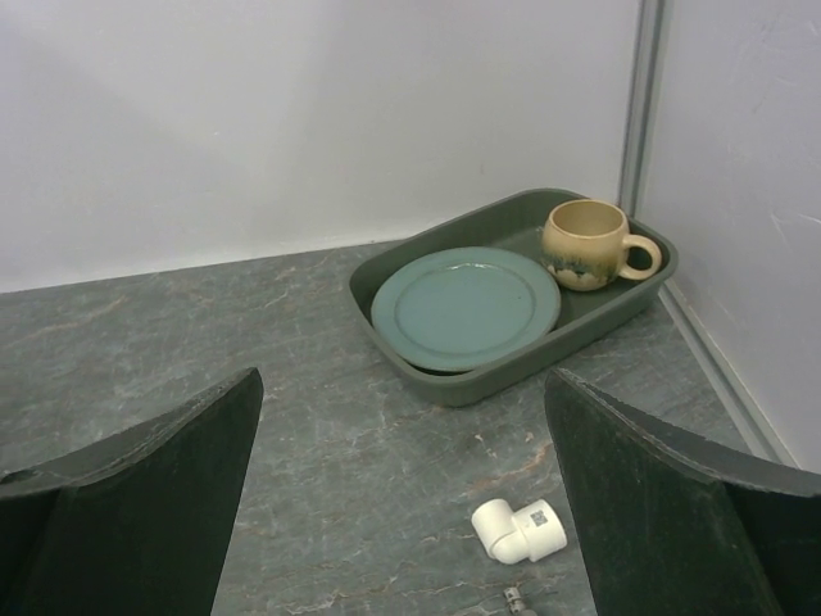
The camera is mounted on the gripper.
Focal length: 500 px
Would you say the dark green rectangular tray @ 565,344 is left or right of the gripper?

Right

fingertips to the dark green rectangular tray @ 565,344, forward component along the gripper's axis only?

8.7 inches

